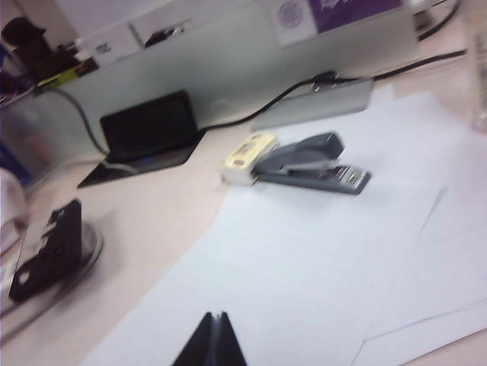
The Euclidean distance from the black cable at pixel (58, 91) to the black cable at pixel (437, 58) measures 698 millimetres.
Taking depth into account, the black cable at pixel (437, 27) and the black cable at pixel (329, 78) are 206 millimetres apart.
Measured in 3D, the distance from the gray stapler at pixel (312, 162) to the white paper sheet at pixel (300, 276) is 123 millimetres.
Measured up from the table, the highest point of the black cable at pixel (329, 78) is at 19 millimetres.
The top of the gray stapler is 55 millimetres above the table.
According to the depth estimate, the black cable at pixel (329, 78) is 566 millimetres from the camera.
